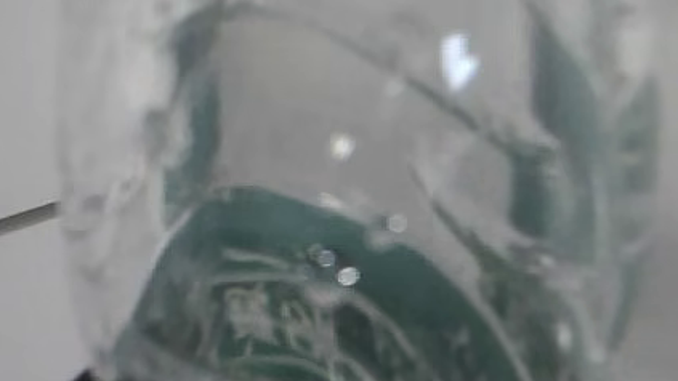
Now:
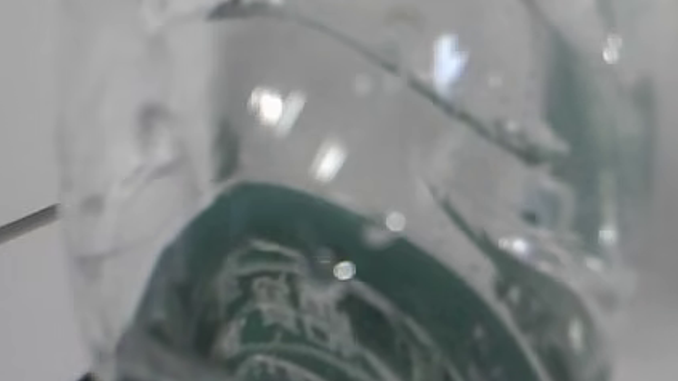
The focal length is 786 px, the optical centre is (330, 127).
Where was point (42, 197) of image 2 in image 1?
out of view
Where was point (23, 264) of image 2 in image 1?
out of view
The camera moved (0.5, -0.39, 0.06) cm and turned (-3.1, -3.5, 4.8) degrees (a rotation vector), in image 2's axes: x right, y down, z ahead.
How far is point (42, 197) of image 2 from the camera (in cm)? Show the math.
Match in image 1: out of view, so can't triangulate
Depth by eye ≈ 36.7 cm
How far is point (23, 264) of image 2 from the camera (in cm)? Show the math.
Match in image 1: out of view, so can't triangulate
Depth by eye ≈ 36.6 cm
